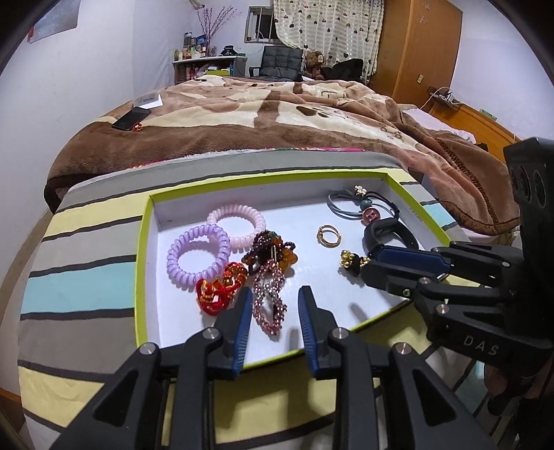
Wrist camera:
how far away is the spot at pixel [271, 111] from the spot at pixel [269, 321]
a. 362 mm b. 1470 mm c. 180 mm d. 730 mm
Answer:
d.
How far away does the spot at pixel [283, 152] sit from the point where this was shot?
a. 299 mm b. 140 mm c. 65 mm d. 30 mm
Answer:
a.
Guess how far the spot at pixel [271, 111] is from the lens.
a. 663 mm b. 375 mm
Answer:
a.
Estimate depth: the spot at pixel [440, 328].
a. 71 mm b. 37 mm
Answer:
a.
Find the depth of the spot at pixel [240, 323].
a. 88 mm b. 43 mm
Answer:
a.
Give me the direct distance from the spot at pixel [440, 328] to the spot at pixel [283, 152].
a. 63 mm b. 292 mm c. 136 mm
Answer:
b.
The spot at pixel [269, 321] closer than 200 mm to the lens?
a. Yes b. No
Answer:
a.
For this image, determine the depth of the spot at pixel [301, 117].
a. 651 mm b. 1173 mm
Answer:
a.
